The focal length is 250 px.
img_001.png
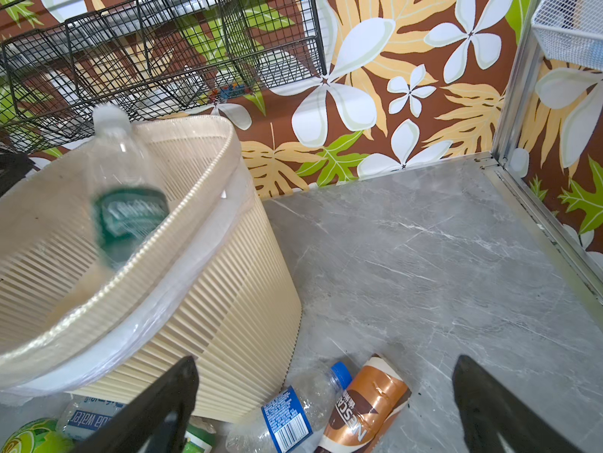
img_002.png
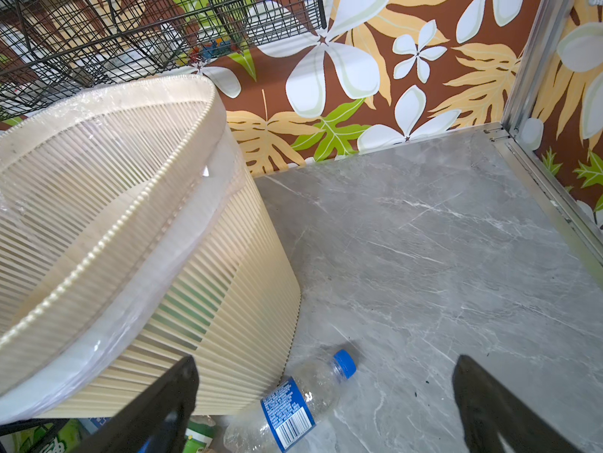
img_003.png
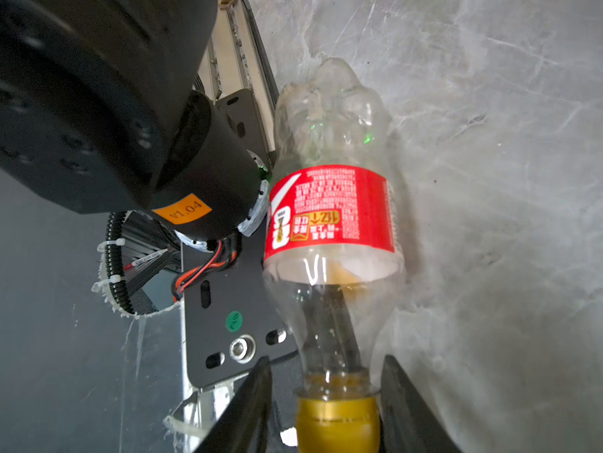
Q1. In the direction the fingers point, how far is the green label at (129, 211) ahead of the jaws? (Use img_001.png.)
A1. 20.0 cm

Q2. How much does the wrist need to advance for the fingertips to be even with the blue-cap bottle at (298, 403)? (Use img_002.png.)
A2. 10.2 cm

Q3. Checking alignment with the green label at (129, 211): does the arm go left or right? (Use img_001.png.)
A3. left

